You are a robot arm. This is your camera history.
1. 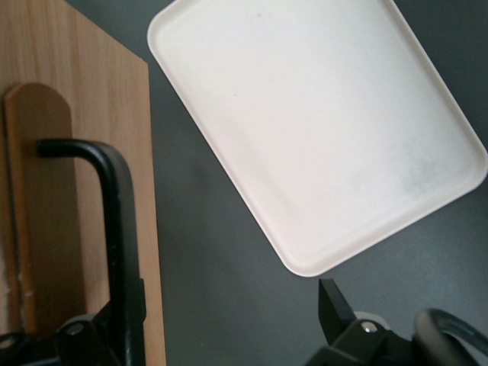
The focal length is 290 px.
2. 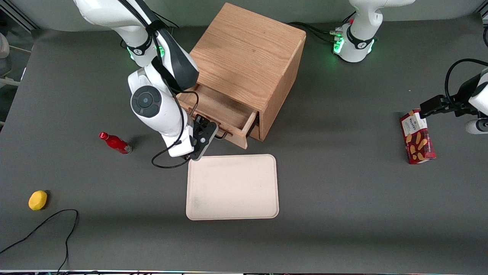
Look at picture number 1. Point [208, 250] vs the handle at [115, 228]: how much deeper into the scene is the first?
28.0 cm.

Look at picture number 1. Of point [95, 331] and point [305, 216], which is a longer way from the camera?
Point [305, 216].

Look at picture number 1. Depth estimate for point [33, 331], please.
10.7 cm.

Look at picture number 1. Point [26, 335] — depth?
9.7 cm.

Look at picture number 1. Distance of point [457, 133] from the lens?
34.1 cm.

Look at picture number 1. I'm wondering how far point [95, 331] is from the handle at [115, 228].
3.5 cm.

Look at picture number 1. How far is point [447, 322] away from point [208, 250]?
31.3 cm.

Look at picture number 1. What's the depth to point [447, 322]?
10.8 cm.

